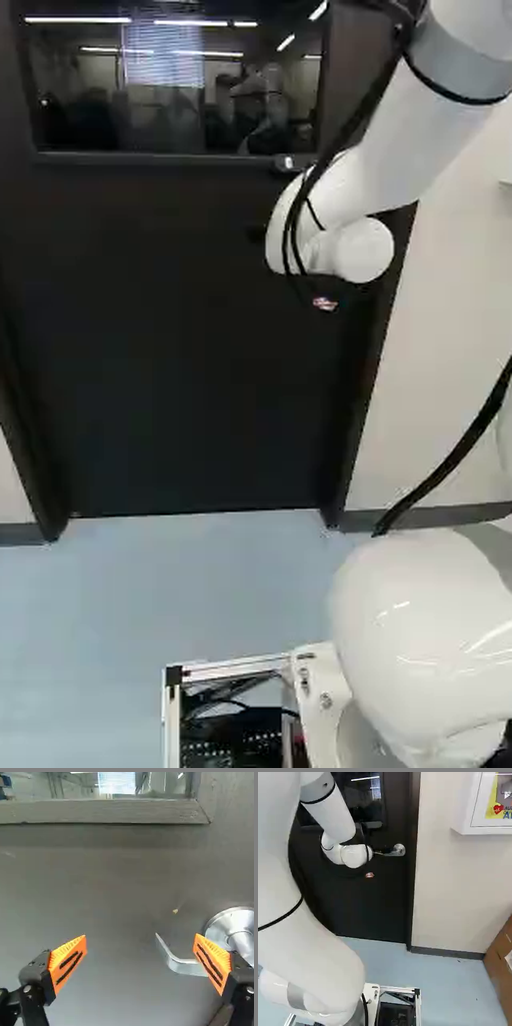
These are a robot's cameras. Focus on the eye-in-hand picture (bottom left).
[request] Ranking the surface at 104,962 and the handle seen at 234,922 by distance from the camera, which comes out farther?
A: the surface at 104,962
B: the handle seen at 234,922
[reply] A
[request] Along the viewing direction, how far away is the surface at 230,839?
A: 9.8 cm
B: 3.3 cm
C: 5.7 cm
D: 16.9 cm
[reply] D
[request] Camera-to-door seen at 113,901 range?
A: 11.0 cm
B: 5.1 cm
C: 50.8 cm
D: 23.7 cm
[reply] D
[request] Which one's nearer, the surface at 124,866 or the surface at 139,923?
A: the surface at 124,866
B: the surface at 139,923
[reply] A
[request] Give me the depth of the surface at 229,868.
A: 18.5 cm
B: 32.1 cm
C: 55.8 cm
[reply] A
